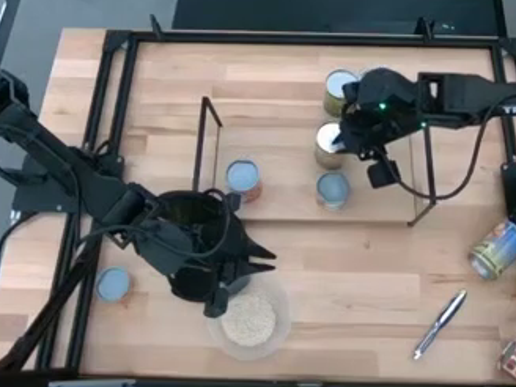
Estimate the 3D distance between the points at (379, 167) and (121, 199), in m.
0.397
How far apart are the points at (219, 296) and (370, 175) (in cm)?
30.2
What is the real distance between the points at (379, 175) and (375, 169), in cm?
1.3
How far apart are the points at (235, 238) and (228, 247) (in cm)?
1.7
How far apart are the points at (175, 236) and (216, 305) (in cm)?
12.5
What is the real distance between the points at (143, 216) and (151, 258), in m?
0.078
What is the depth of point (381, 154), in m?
0.839
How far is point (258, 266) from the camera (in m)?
0.759
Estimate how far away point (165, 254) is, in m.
0.633
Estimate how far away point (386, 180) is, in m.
0.813
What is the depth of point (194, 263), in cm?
72.2
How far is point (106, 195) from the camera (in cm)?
68.8
